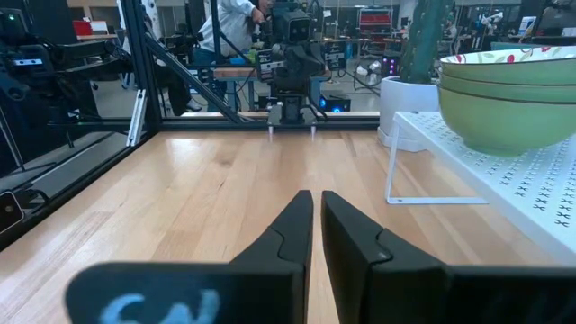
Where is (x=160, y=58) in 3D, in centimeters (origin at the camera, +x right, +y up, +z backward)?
(-35.3, 30.0, -82.4)

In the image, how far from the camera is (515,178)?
0.769 ft

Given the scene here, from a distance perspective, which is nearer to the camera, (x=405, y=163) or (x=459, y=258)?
(x=459, y=258)

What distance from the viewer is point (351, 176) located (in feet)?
1.882

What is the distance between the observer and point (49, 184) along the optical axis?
1.802 feet

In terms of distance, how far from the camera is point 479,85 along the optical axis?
230mm

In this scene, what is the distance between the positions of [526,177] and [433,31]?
1.631 ft

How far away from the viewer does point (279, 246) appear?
0.217 ft

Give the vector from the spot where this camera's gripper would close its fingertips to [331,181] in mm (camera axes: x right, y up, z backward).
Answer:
(78, -15, -451)

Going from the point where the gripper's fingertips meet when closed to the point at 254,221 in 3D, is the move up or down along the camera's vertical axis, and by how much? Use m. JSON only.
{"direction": "down", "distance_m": 0.070}

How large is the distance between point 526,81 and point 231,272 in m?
0.258

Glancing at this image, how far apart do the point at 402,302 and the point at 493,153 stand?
283mm

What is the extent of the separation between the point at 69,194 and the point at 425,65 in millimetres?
768

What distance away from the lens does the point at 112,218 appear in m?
0.463

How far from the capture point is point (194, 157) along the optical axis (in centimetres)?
68.9

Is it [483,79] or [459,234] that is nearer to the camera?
[483,79]

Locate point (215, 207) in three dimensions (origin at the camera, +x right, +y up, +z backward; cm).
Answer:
(-11.6, -7.2, -48.8)

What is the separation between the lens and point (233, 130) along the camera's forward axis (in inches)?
33.85

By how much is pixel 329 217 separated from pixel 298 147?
2.112ft

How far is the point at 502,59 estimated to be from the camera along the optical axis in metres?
0.310

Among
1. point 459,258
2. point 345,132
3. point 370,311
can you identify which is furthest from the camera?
point 345,132

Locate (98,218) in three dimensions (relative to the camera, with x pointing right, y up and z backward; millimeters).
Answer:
(-299, -87, -465)

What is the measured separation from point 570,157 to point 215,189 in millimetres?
482

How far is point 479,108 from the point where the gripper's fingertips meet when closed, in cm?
20.7

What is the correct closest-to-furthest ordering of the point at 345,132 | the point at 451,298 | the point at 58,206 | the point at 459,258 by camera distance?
the point at 451,298
the point at 459,258
the point at 58,206
the point at 345,132

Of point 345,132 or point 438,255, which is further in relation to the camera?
point 345,132

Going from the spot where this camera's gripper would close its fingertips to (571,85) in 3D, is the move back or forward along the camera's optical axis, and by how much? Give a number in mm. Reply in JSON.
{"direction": "forward", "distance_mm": 89}
